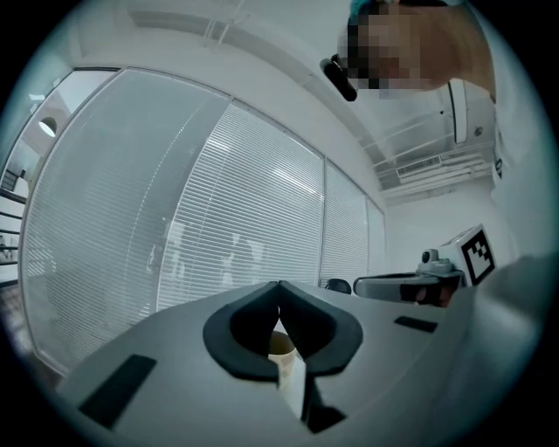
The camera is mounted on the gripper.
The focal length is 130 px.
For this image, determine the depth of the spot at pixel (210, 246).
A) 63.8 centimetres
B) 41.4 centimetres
A)
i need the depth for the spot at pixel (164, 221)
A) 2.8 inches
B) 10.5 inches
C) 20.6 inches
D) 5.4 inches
C)
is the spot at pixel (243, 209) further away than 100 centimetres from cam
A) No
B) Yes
A)
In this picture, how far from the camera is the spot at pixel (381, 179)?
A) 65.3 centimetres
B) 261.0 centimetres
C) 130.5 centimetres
B)
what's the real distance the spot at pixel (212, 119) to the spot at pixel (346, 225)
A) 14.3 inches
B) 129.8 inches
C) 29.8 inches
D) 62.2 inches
D)
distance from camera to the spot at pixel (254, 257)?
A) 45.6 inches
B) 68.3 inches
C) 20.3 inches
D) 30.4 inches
D)
